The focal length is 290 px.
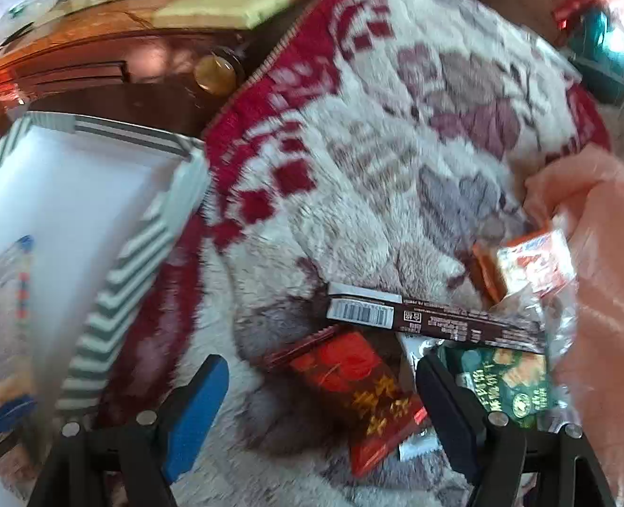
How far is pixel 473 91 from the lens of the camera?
25.6 cm

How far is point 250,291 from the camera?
156 millimetres

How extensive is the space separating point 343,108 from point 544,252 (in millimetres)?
213

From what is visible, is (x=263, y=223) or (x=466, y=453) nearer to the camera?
(x=466, y=453)

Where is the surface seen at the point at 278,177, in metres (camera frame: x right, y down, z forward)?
(-0.023, -0.051, 0.190)

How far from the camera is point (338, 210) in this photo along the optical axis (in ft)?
0.604

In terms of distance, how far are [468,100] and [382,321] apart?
28.2 cm

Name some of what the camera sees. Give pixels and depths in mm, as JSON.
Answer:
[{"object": "striped tray", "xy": [107, 296], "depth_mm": 97}, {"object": "floral blanket", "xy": [372, 176], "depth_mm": 203}, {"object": "brown bar box", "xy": [429, 316], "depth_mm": 137}, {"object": "red snack packet", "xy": [363, 397], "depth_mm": 107}]

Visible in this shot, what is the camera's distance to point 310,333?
0.149 meters

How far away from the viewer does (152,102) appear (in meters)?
0.197

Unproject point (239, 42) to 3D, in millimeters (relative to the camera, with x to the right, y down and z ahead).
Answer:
(-111, -323, 347)

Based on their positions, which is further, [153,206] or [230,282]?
[230,282]

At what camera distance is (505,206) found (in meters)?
0.237

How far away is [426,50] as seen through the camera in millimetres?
250

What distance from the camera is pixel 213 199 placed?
0.179 m

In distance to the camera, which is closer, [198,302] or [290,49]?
[198,302]

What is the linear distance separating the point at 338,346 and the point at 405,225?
0.335ft

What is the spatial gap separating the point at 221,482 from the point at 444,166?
27.8cm
